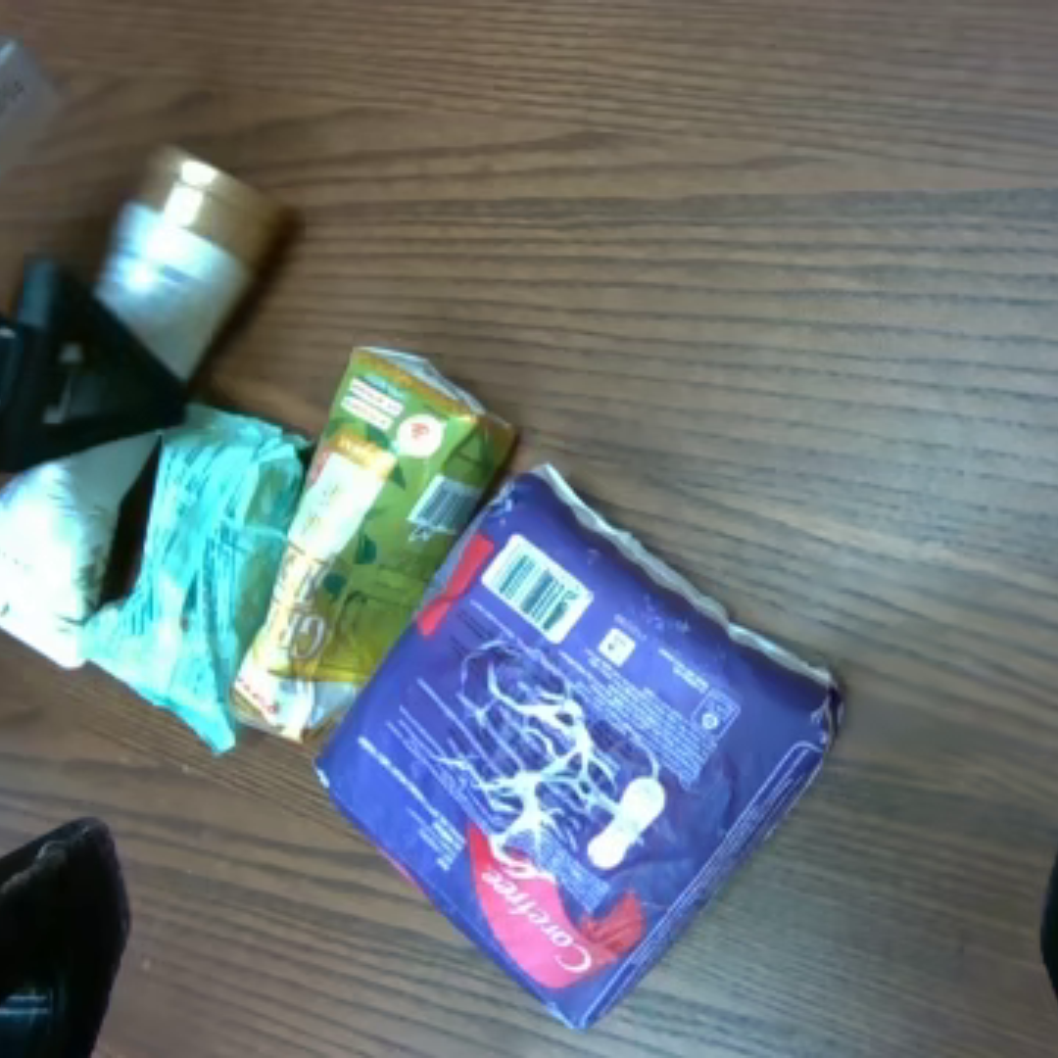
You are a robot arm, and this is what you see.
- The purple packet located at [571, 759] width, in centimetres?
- Approx. 12 centimetres.
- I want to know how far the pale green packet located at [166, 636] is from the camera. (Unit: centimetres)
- Approx. 36 centimetres.
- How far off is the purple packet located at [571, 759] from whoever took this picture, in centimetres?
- Approx. 28 centimetres.
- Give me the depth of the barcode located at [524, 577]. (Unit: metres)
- Approx. 0.29 metres.
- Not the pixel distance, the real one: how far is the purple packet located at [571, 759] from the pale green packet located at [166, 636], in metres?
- Approx. 0.17 metres.
